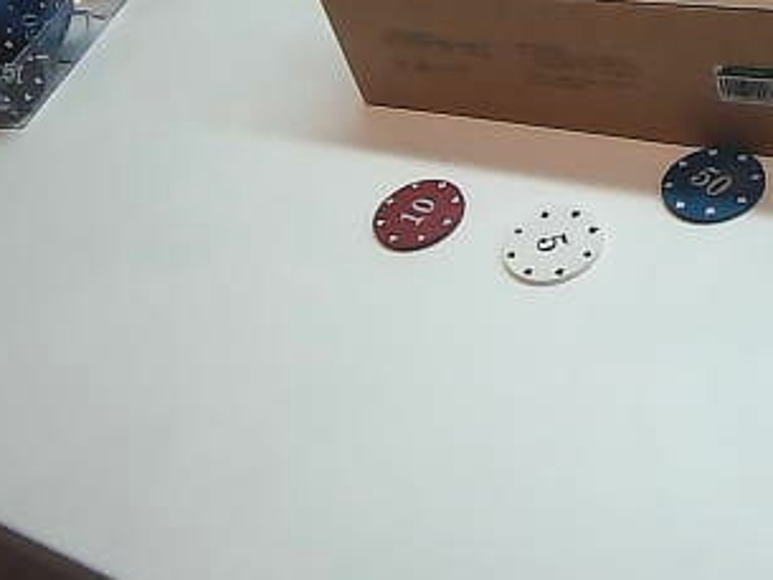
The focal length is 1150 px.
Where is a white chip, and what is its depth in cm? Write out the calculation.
Pixel: (558, 241)
Endpoints: (505, 245), (601, 245)
Size in the image = 601 - 505 = 96 px
Physical size ~ 3.7 cm
Distance from the camera = focal length * physical size / size in the image = 1150 * 3.7 / 96 = 44.3 cm
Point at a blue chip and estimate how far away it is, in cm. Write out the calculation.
Pixel: (710, 183)
Endpoints: (662, 184), (764, 184)
Size in the image = 764 - 662 = 102 px
Physical size ~ 3.7 cm
Distance from the camera = focal length * physical size / size in the image = 1150 * 3.7 / 102 = 41.7 cm
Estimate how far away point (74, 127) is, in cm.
58.6
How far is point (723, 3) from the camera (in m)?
0.398
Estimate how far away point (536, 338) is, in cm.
40.0
